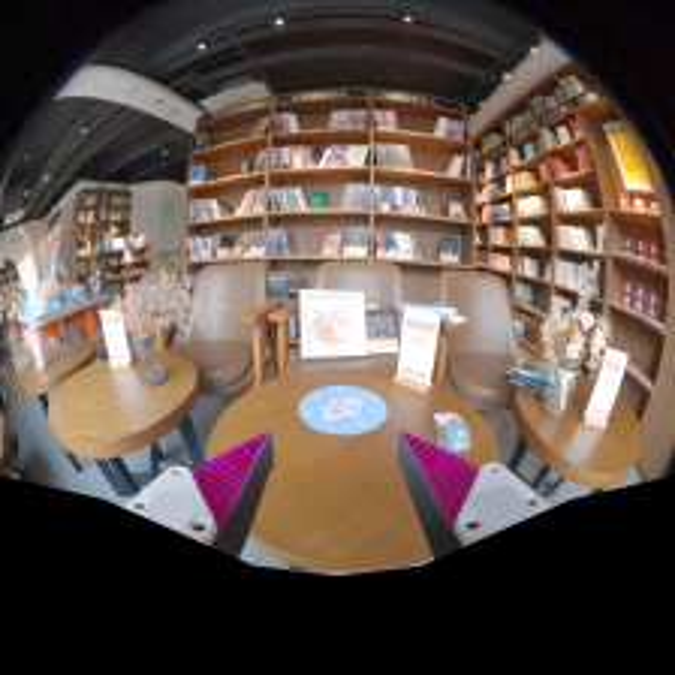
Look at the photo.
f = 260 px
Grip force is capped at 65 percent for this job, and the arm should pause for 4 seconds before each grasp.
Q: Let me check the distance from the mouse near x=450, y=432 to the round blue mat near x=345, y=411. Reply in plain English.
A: Going straight from the mouse near x=450, y=432 to the round blue mat near x=345, y=411 covers 9.4 in.
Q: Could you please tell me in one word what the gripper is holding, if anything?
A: Nothing
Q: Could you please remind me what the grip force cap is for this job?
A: The grip force is capped at 65 percent.
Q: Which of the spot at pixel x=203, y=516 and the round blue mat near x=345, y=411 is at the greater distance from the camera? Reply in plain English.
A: Of the spot at pixel x=203, y=516 and the round blue mat near x=345, y=411, the one farther from the camera is the round blue mat near x=345, y=411.
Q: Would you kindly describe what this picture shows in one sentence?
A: An open gripper reaches over a round wooden table with a blue mat, a computer mouse, a framed picture and a small sign on it, with chairs and tall bookshelves behind.
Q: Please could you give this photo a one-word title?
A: Bookshop
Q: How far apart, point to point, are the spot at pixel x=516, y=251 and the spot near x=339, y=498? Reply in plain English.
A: In the real scene, the spot at pixel x=516, y=251 and the spot near x=339, y=498 are separated by 133.0 in, point to point.
